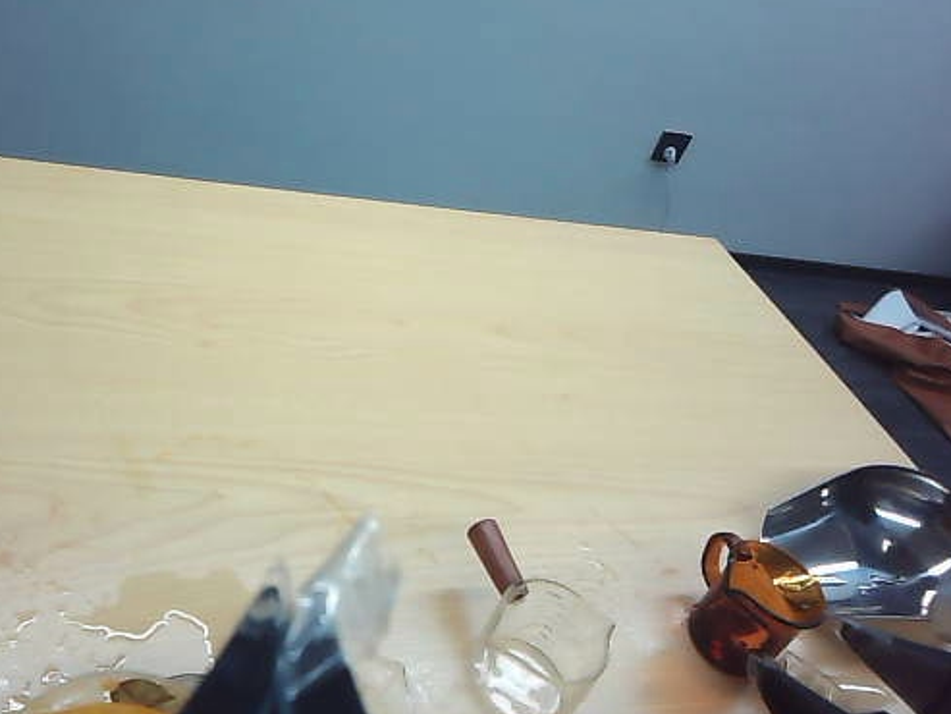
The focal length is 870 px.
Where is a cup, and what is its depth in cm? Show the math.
Location: (762, 599)
Edges: (743, 675), (772, 545)
Size in pixels = √((772 − 743)² + (675 − 545)²) = 133 px
Real size ≈ 7.8 cm
Depth = focal length × real size / size in pixels = 870 × 7.8 / 133 = 51.0 cm
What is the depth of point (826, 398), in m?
0.80
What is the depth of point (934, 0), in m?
2.25
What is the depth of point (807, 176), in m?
2.53
